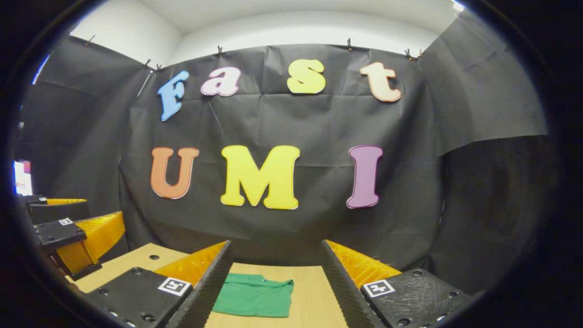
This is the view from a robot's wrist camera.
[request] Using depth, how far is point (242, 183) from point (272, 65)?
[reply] 77.6 centimetres
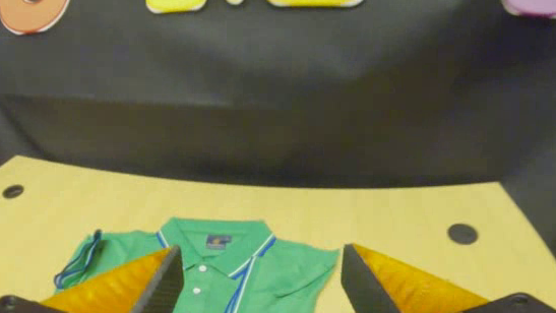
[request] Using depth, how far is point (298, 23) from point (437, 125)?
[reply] 29.1 centimetres
